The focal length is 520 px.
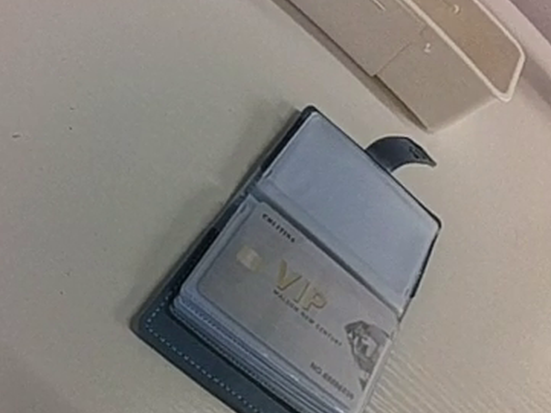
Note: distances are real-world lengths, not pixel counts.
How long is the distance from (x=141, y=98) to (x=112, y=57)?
0.028 metres

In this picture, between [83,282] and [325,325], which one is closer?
[83,282]

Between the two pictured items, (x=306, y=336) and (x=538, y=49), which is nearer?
(x=306, y=336)

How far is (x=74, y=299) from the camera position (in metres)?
0.186

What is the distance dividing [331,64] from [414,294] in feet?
0.508

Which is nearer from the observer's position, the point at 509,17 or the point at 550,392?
the point at 550,392

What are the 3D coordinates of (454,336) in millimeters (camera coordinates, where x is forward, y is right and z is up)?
(275, 101, -72)

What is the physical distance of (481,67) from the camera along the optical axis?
361 millimetres

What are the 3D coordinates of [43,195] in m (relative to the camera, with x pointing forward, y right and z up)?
(0.198, -0.094, 0.005)

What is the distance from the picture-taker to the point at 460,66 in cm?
29.6

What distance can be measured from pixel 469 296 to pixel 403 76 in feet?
0.472

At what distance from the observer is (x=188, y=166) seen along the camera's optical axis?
0.239m

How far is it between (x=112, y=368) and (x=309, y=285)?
0.091m

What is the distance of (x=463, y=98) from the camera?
310 mm

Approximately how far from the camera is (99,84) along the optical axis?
235 millimetres

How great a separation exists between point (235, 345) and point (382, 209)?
4.42 inches

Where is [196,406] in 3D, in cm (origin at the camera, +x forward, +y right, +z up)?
(19.1, -3.0, -7.8)

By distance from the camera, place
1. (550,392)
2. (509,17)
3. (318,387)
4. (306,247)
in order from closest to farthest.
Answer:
(318,387), (306,247), (550,392), (509,17)

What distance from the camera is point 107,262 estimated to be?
199 mm

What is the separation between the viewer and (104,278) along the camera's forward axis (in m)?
0.196

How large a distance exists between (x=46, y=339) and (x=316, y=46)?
0.243 metres

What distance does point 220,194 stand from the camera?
24.0 centimetres

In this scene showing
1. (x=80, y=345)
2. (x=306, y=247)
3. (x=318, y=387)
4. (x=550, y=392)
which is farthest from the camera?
(x=550, y=392)
